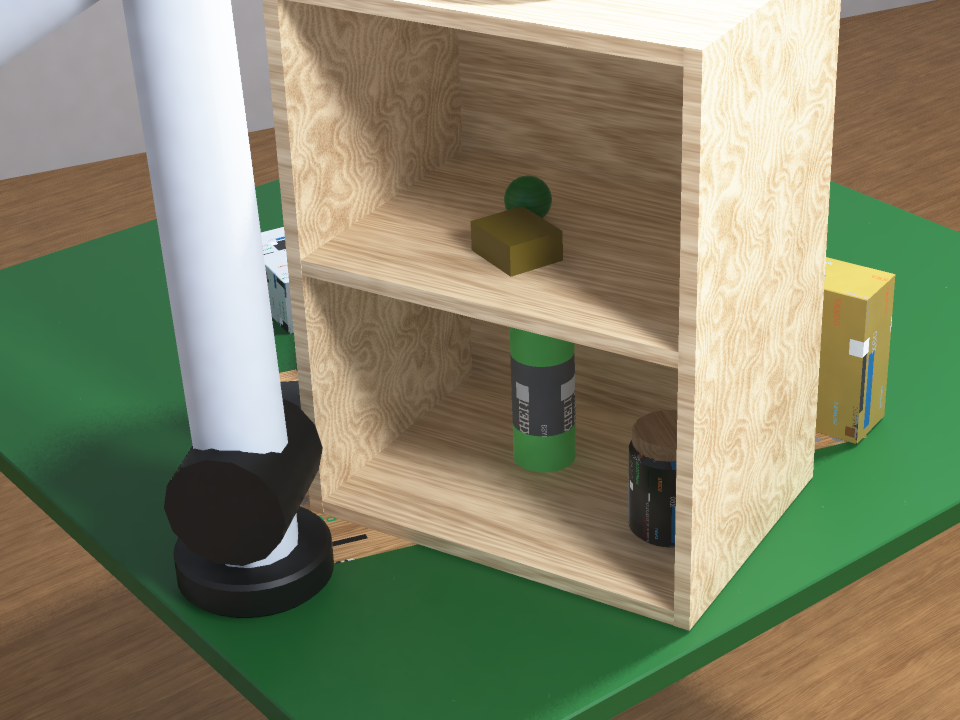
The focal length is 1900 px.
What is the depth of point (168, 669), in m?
3.02
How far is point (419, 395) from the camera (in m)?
1.89
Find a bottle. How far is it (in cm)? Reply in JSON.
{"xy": [542, 401], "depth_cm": 177.0}
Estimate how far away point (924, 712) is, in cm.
286.9
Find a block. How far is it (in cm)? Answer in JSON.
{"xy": [517, 241], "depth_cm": 160.8}
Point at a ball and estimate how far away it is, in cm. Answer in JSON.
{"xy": [529, 195], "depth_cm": 167.7}
